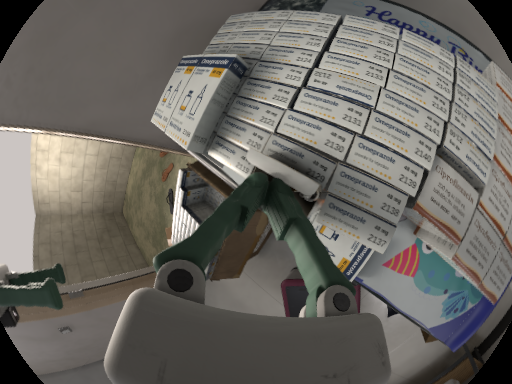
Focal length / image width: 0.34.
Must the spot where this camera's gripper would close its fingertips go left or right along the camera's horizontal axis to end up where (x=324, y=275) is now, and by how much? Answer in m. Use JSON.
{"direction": "right", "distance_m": 0.025}

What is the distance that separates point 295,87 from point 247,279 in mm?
1229

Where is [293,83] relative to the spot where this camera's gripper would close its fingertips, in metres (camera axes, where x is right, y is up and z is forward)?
(0.028, 0.102, 0.004)

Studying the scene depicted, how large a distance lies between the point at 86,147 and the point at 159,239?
1630 mm

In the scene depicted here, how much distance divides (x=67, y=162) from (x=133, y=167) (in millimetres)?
1083

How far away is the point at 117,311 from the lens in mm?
644

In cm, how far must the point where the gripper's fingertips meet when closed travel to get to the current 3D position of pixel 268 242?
97.2

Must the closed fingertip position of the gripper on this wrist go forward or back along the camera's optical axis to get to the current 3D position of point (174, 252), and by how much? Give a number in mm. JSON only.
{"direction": "back", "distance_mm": 75}

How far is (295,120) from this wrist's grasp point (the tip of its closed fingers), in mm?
67

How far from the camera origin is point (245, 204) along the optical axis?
0.317 feet

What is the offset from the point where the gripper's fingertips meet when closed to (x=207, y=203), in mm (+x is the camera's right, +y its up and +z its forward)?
(-204, -48, 544)

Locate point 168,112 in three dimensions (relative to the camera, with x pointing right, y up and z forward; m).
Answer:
(-0.119, 0.109, 0.197)

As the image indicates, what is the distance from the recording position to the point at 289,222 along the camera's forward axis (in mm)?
99

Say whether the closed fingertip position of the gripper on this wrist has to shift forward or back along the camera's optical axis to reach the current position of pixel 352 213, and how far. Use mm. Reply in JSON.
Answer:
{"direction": "back", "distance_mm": 19}

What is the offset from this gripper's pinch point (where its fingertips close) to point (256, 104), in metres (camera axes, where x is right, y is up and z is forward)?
(-0.007, 0.087, 0.023)

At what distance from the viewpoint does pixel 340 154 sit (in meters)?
0.122

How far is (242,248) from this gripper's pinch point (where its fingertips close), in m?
0.508

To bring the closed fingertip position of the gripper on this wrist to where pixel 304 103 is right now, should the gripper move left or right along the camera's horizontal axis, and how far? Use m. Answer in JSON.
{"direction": "right", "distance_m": 0.035}

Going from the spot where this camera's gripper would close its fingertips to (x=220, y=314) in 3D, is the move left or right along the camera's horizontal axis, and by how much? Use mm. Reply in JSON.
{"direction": "left", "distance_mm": 17}

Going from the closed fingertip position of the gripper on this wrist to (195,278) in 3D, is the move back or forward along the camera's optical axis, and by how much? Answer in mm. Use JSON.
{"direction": "back", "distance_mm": 83}
